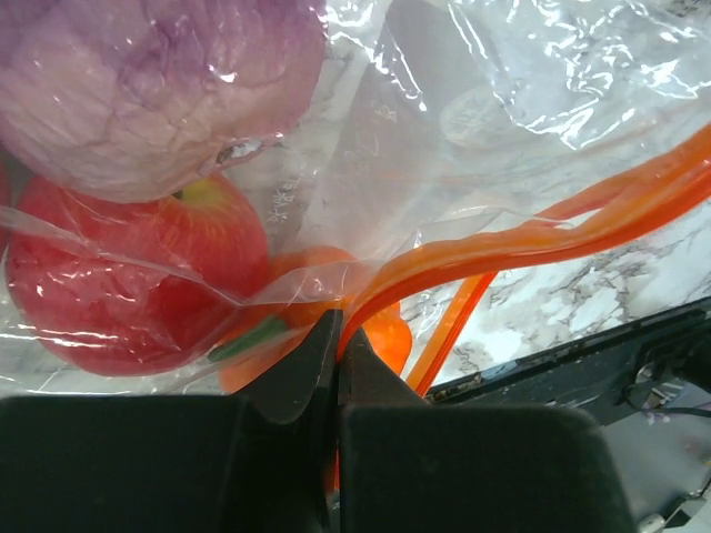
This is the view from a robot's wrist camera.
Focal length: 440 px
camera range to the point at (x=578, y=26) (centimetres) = 23.5
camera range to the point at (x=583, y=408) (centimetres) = 45.2
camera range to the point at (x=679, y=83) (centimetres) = 29.1
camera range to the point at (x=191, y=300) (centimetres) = 15.3
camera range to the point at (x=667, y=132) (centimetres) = 31.0
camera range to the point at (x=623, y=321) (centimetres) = 41.2
